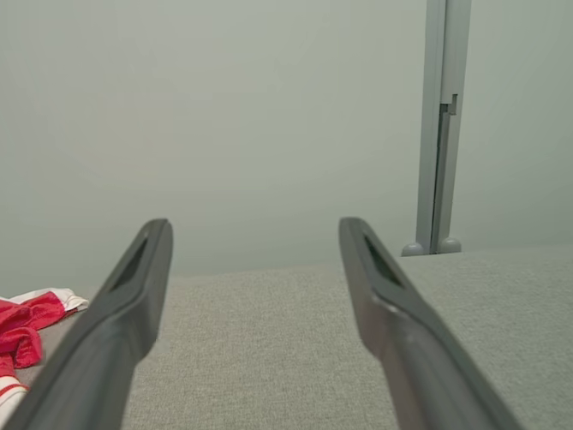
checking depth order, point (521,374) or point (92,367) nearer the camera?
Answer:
point (92,367)
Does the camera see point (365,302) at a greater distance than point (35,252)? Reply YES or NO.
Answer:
NO
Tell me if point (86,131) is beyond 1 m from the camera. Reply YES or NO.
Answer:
NO
